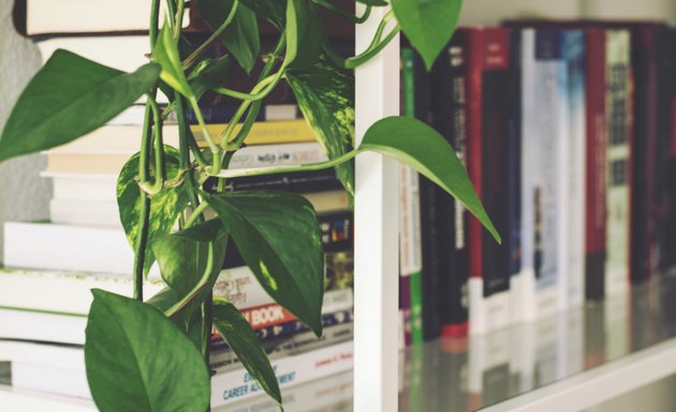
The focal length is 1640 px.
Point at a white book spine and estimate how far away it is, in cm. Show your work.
Position in the image: (542, 181)
Edges: (531, 29), (544, 314)
Size in the image = √((544 - 531)² + (314 - 29)²) = 285 px
Physical size ≈ 23.6 cm
Distance from the camera = focal length × physical size / size in the image = 1640 × 23.6 / 285 = 135.8 cm
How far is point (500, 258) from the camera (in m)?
1.308
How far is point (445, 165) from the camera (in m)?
0.888
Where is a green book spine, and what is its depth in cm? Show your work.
Position in the image: (416, 245)
Edges: (408, 49), (416, 341)
Size in the image = √((416 - 408)² + (341 - 49)²) = 292 px
Physical size ≈ 21.9 cm
Distance from the camera = focal length × physical size / size in the image = 1640 × 21.9 / 292 = 123.0 cm
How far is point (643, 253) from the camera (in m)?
1.489
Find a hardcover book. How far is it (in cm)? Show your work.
Position in the image: (488, 174)
Edges: (486, 28), (486, 330)
Size in the image = 330 - 28 = 302 px
Physical size ≈ 23.9 cm
Distance from the camera = focal length × physical size / size in the image = 1640 × 23.9 / 302 = 129.8 cm
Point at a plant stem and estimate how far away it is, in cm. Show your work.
Position in the image: (288, 168)
Edges: (209, 175), (363, 150)
Size in the image = √((363 - 209)² + (175 - 150)²) = 156 px
Physical size ≈ 8.7 cm
Distance from the camera = focal length × physical size / size in the image = 1640 × 8.7 / 156 = 91.5 cm
